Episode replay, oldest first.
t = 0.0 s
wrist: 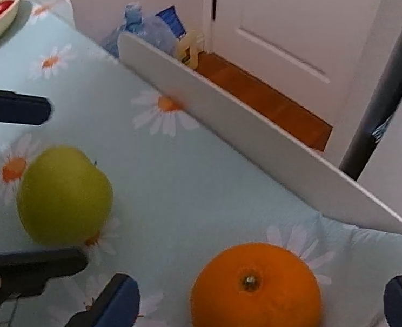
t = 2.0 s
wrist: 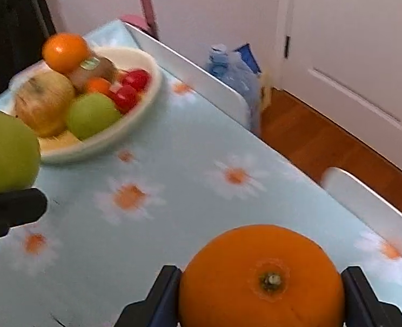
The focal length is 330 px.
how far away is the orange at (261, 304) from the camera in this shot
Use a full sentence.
From where the picture was taken, the orange at (261, 304) is about 0.085 m away.
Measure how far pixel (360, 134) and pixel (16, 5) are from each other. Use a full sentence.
From pixel (360, 134) to pixel (16, 5) it is 1.315 m.
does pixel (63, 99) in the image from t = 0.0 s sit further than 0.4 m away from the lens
nope
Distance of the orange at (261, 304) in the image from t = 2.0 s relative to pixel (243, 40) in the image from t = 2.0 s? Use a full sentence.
The 3D distance between pixel (243, 40) in the image from t = 2.0 s and the orange at (261, 304) in the image from t = 2.0 s comes to 1.329 m.
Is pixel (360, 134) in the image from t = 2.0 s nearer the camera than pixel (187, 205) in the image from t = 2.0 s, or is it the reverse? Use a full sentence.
When pixel (360, 134) in the image from t = 2.0 s and pixel (187, 205) in the image from t = 2.0 s are compared by distance to the camera, the closer is pixel (187, 205) in the image from t = 2.0 s.
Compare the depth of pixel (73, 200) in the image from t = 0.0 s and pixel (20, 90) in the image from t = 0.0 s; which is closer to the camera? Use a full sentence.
Comparing how far pixel (73, 200) in the image from t = 0.0 s and pixel (20, 90) in the image from t = 0.0 s are from the camera, the nearer is pixel (73, 200) in the image from t = 0.0 s.
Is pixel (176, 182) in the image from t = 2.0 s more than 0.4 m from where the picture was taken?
nope
